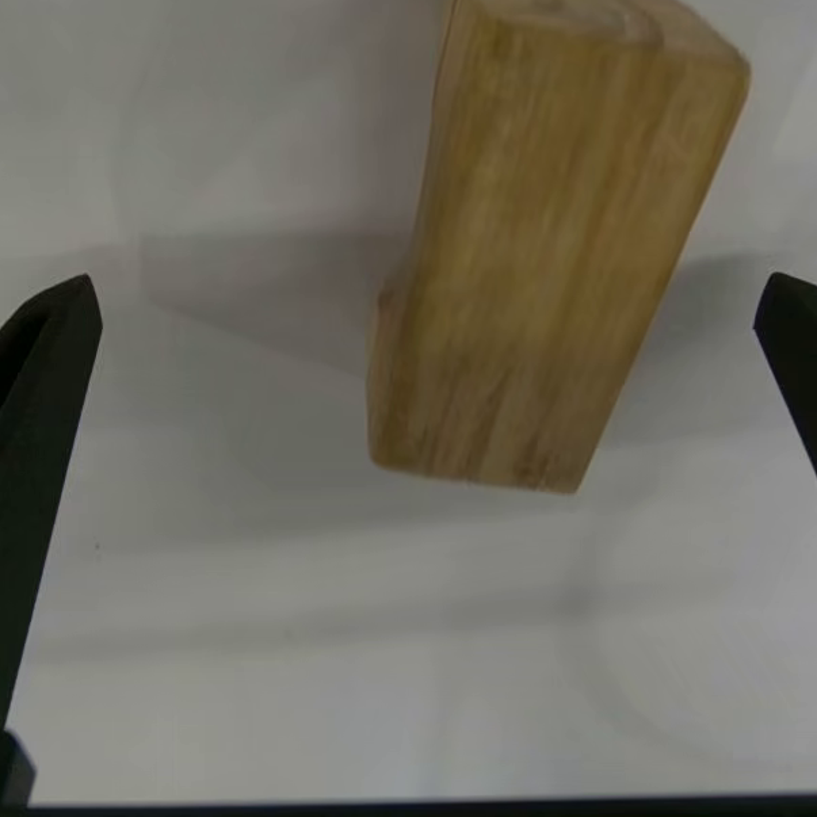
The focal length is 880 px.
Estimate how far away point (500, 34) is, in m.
0.086
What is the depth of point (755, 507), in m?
0.163
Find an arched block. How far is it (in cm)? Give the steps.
Location: (554, 236)
Opposite edges: (417, 207), (676, 263)
Size in the image = √((676 - 417)² + (263 - 207)²) = 265 px
Physical size ≈ 3.0 cm
Depth = focal length · physical size / size in the image = 880 · 3.0 / 265 = 10.0 cm
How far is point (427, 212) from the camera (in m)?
0.102
